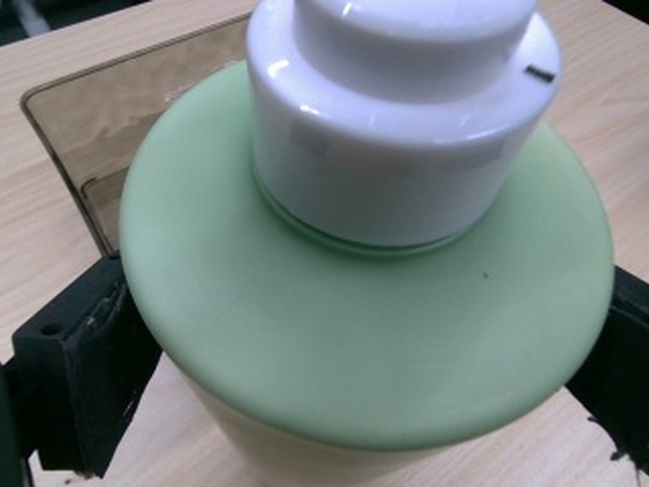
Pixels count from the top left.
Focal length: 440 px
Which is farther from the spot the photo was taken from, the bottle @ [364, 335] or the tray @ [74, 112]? the tray
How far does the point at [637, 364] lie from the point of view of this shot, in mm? 68 mm
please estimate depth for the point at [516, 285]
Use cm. 6 cm
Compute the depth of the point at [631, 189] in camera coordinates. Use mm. 327 mm
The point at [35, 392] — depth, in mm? 61 mm
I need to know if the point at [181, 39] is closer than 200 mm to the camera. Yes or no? no
